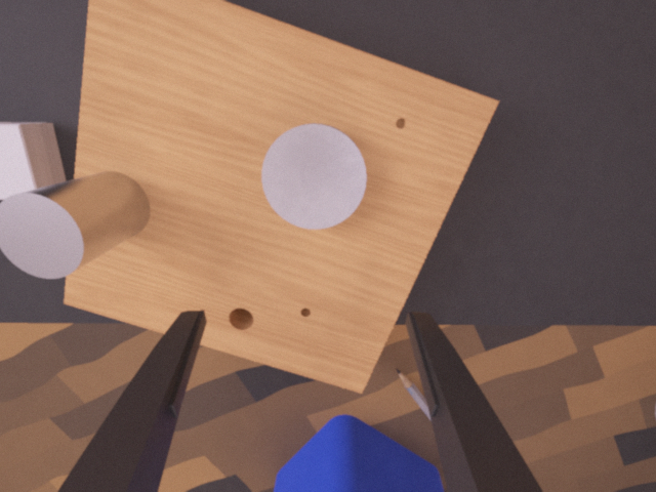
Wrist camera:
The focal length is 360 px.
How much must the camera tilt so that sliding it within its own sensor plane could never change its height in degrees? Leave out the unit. 20
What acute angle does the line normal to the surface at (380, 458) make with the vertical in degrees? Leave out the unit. 90
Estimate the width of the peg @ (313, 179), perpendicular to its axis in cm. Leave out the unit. 4.9
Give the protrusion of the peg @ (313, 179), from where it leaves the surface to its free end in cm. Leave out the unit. 1.3
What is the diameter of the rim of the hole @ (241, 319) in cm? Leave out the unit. 1.5
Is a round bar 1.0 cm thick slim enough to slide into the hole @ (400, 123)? no
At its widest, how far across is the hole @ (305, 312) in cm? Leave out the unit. 0.6
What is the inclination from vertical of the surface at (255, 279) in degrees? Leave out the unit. 90
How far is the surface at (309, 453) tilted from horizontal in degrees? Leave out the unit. 90
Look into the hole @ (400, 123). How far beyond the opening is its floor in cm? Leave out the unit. 0.5
